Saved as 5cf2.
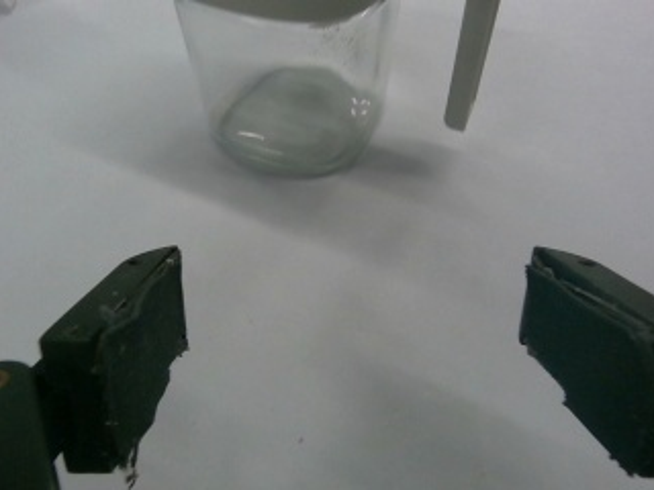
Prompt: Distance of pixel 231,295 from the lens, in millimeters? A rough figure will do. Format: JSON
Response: {"answer_mm": 157}

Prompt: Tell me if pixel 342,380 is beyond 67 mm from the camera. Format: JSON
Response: {"answer": true}

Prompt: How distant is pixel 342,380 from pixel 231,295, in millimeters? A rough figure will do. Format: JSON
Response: {"answer_mm": 49}

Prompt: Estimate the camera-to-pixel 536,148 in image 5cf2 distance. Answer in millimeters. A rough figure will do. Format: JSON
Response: {"answer_mm": 199}

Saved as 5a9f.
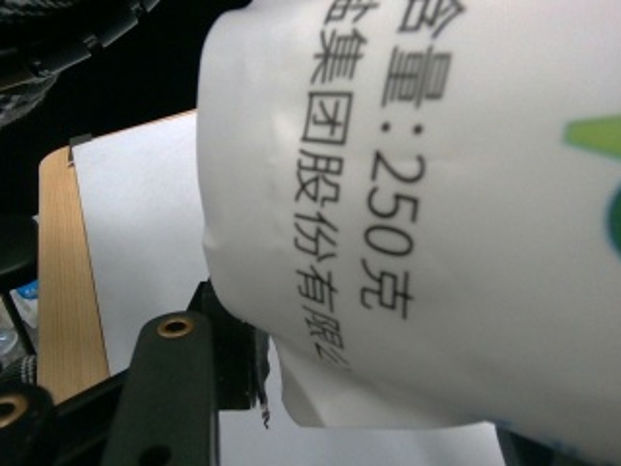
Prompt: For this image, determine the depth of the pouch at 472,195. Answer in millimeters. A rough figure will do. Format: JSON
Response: {"answer_mm": 48}

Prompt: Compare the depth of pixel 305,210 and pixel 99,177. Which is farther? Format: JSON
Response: {"answer": "pixel 99,177"}

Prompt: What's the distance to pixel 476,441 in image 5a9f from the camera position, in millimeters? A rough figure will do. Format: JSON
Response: {"answer_mm": 157}

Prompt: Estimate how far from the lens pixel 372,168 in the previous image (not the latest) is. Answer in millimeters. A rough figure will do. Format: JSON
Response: {"answer_mm": 191}

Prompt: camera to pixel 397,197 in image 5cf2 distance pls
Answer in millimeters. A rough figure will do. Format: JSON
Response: {"answer_mm": 183}

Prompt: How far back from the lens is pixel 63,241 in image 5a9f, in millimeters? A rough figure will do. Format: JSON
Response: {"answer_mm": 287}

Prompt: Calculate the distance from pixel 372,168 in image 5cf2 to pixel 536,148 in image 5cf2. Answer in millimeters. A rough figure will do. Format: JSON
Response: {"answer_mm": 75}

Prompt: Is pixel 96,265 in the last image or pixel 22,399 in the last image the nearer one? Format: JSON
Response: {"answer": "pixel 22,399 in the last image"}

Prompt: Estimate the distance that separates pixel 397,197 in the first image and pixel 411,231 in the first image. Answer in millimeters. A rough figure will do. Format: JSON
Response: {"answer_mm": 18}

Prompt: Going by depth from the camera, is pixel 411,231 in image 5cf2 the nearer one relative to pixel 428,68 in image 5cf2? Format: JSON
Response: {"answer": true}

